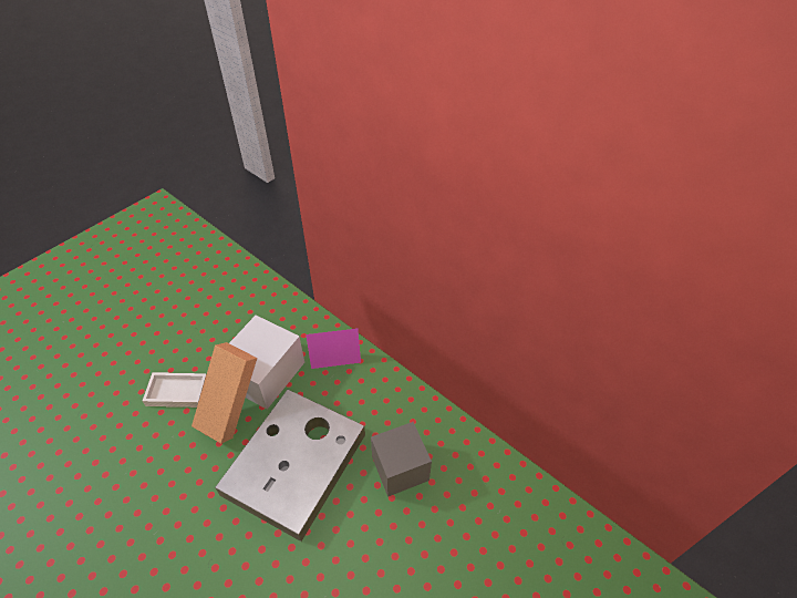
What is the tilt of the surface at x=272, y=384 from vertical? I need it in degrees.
0 degrees
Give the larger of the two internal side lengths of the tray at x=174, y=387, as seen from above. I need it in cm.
6.6 centimetres
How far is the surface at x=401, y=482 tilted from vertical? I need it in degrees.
0 degrees
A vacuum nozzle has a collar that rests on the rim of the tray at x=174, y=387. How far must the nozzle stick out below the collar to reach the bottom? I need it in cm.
1.0 centimetres
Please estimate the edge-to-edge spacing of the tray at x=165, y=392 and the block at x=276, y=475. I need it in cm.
9.9 centimetres
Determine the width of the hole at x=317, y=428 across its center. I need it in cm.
3.1 centimetres
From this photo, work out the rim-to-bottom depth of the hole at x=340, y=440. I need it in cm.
0.8 centimetres
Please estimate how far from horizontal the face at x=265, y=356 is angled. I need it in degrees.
0 degrees
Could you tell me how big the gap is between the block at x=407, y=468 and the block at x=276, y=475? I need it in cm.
2.2 centimetres
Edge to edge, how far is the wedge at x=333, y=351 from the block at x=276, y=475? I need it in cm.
5.4 centimetres
